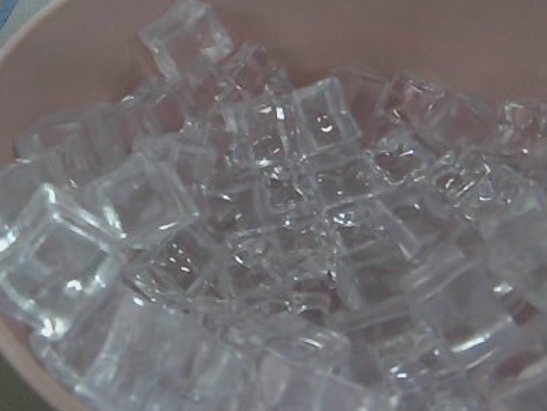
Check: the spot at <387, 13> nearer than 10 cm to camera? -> no
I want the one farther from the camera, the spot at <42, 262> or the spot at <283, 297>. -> The spot at <283, 297> is the farther one.
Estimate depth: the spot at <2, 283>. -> Somewhere near 15 cm.
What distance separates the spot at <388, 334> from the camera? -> The camera is 19 cm from the spot at <388, 334>.
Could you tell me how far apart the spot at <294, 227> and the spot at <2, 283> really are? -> That's roughly 9 cm.
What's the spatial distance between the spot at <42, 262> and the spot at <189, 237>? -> Around 5 cm, point to point.
